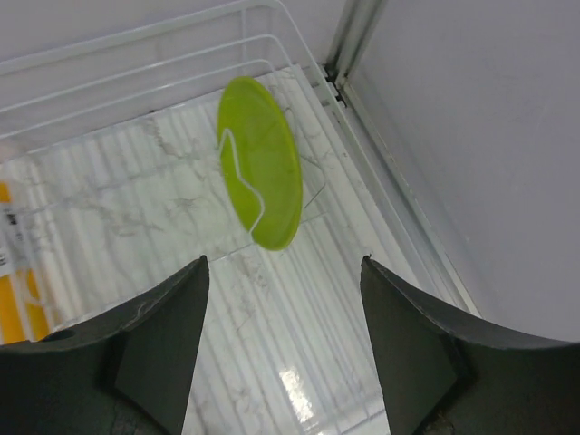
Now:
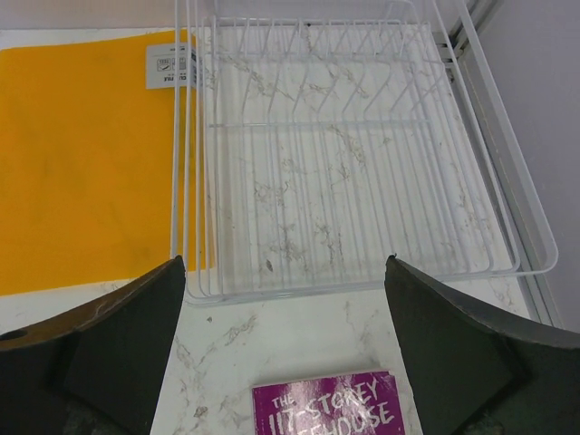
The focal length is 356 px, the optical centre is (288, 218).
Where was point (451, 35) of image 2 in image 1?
[329, 63]
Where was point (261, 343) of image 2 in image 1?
out of view
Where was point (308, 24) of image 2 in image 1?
[152, 111]
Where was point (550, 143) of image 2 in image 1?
[464, 199]
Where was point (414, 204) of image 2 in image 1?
[337, 317]
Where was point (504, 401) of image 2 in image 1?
on the gripper
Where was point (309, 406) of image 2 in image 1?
out of view
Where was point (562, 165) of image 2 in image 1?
[482, 224]
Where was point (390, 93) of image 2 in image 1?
hidden
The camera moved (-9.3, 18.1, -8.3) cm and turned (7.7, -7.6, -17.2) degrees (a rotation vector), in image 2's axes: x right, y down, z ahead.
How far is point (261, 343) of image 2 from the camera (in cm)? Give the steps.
Same point in image 1: out of view, so can't triangulate
Depth ≈ 34.7 cm
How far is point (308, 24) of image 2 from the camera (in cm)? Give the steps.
Same point in image 1: (152, 111)
Lens distortion: small
With the camera's turn undone = (152, 111) rotated by (-7.7, 7.6, 17.2) degrees = (235, 138)
Shift in y = 138 - 24 = 114 px
Pixels from centre = 138 - 218 = -80 px
Depth = (focal length · move down - pixels from centre · move ahead) / shift = (356 · 18.1 - (-80) · (-8.3)) / 114 = (6443.6 - 664) / 114 = 5779.6 / 114 = 50.7 cm
